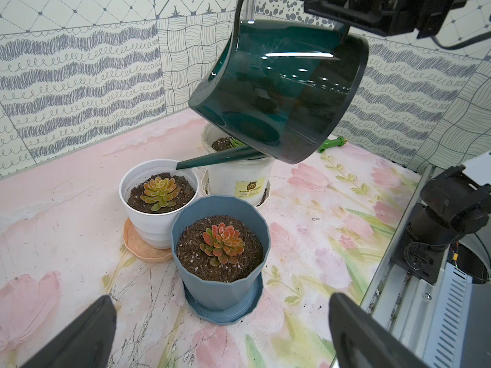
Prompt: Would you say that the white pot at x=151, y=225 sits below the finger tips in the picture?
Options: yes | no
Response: no

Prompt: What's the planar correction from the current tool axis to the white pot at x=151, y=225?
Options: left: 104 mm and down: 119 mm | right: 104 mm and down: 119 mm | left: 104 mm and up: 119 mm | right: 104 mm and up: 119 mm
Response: left: 104 mm and down: 119 mm

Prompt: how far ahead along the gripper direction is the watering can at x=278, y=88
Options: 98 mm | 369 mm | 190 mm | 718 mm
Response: 190 mm

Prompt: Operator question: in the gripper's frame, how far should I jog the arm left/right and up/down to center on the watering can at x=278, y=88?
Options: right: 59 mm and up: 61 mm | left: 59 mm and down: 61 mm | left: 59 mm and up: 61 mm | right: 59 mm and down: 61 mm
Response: right: 59 mm and up: 61 mm

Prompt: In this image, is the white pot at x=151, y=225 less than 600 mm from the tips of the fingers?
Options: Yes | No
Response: Yes

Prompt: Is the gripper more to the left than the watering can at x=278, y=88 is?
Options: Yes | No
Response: Yes

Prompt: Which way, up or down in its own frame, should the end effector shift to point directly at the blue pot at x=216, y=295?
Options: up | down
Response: down

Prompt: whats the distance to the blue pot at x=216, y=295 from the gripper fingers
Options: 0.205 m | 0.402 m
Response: 0.205 m

